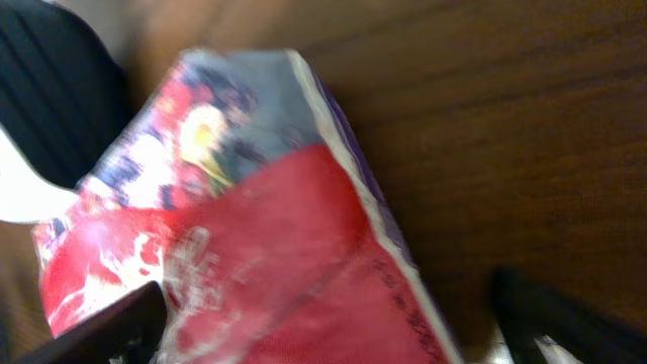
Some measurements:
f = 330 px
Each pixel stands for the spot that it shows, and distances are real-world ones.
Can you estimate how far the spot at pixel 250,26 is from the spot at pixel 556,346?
Approximately 5.7 in.
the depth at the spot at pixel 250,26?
It's 5.3 in away.
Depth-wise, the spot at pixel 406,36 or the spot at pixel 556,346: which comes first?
The nearer one is the spot at pixel 556,346.
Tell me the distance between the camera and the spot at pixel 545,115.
Close to 3.3 in.
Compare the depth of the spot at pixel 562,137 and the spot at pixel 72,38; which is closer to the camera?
The closer one is the spot at pixel 562,137.
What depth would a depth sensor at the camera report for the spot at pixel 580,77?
Roughly 3.1 in from the viewpoint.
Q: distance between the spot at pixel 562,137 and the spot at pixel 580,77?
Best guess: 0.6 in.
